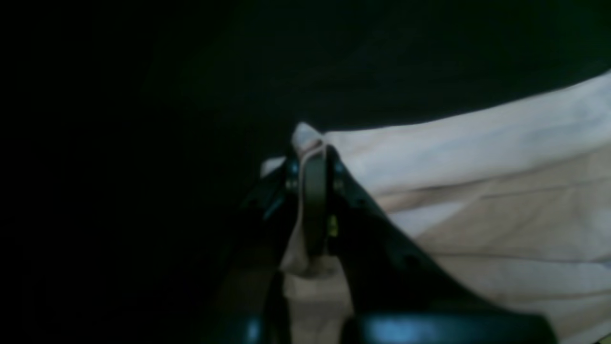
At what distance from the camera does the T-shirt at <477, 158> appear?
about 18.0 centimetres
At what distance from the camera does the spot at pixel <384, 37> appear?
about 19.8 centimetres
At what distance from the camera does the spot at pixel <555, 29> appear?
about 18.5 centimetres
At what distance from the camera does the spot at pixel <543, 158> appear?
about 18.5 centimetres
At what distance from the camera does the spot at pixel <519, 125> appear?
about 18.9 centimetres
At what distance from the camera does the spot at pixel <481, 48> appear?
about 19.1 centimetres
